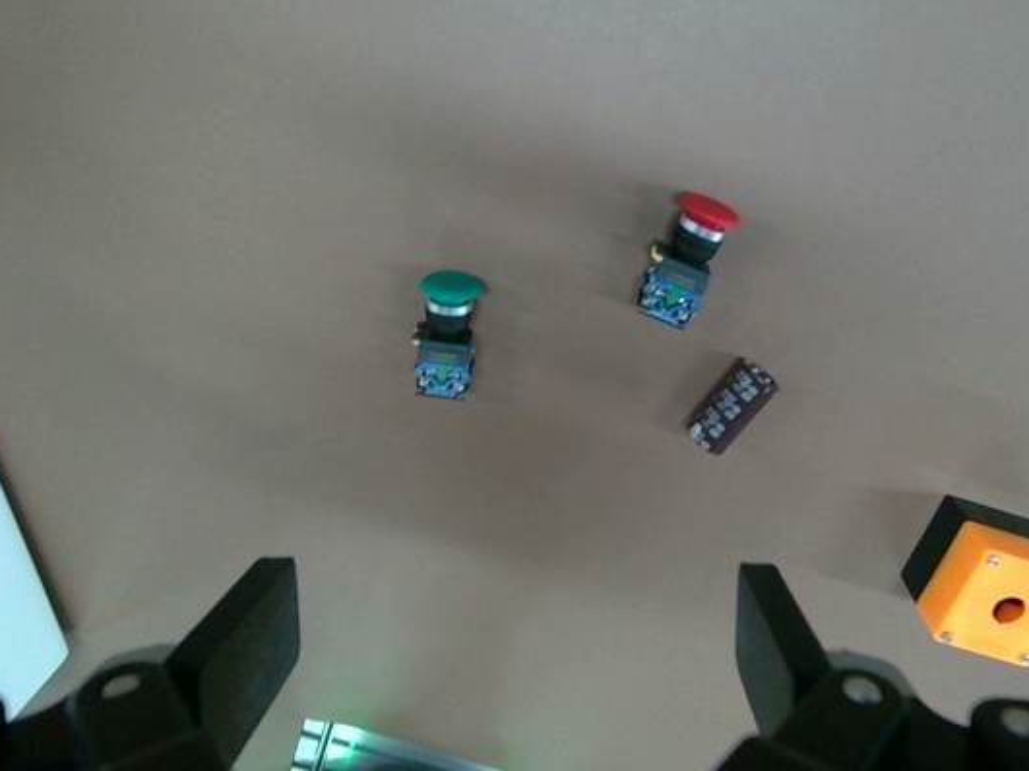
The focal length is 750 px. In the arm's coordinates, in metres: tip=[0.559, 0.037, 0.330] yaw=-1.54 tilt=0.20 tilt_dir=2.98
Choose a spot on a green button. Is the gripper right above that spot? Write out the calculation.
Green button: at (450, 287)
Where the gripper would land: (572, 242)
Error right in the picture ≈ -0.076 m
Error up in the picture ≈ -0.025 m
Picture right, in the arm's axes = (cos(yaw), sin(yaw)) = (cos(-1.54), sin(-1.54)) = (0.031, -1.000)
Picture up, in the arm's axes = (-sin(yaw), cos(yaw)) = (1.000, 0.031)
Move = error right × picture right + error up × picture up = -0.076 × (0.031, -1.000) + (-0.025) × (1.000, 0.031) = (-0.027, 0.075) m
Goal = tip + move = (0.559, 0.037) + (-0.027, 0.075) = (0.532, 0.112) m
Distance to move = √((-0.027)² + 0.075²) = 0.080 m
Lined up (within 0.02 m)? 0.080 ≥ 0.02, so no
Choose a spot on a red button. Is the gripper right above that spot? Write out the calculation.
Red button: at (706, 210)
Where the gripper would land: (572, 242)
Error right in the picture ≈ 0.081 m
Error up in the picture ≈ 0.026 m
Picture right, in the arm's axes = (cos(yaw), sin(yaw)) = (cos(-1.54), sin(-1.54)) = (0.031, -1.000)
Picture up, in the arm's axes = (-sin(yaw), cos(yaw)) = (1.000, 0.031)
Move = error right × picture right + error up × picture up = 0.081 × (0.031, -1.000) + 0.026 × (1.000, 0.031) = (0.029, -0.080) m
Goal = tip + move = (0.559, 0.037) + (0.029, -0.080) = (0.588, -0.043) m
Distance to move = √(0.029² + (-0.080)²) = 0.085 m
Lined up (within 0.02 m)? 0.085 ≥ 0.02, so no
